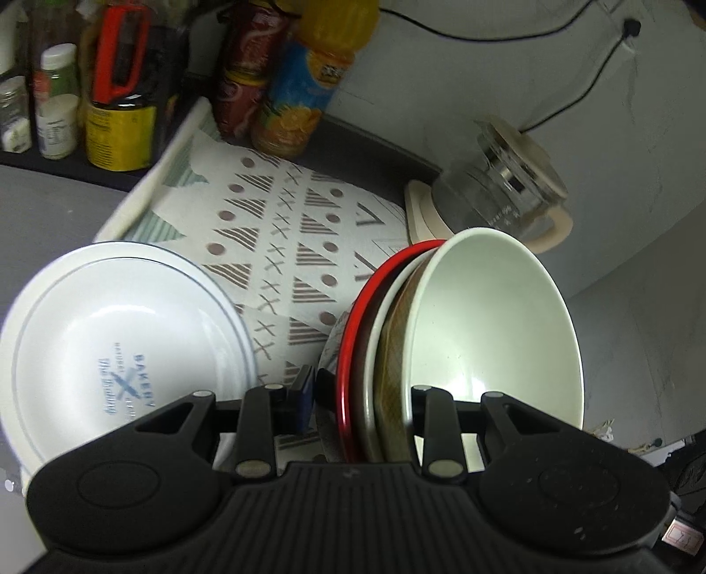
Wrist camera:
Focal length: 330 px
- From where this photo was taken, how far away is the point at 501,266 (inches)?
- Approximately 6.8 in.
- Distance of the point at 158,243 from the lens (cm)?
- I'd estimate 27.1 cm.
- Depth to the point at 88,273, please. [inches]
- That's 7.4 in.
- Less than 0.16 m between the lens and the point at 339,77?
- No.
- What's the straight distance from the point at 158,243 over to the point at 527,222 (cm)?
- Roughly 43.4 cm.
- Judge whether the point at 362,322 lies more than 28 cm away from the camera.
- No.
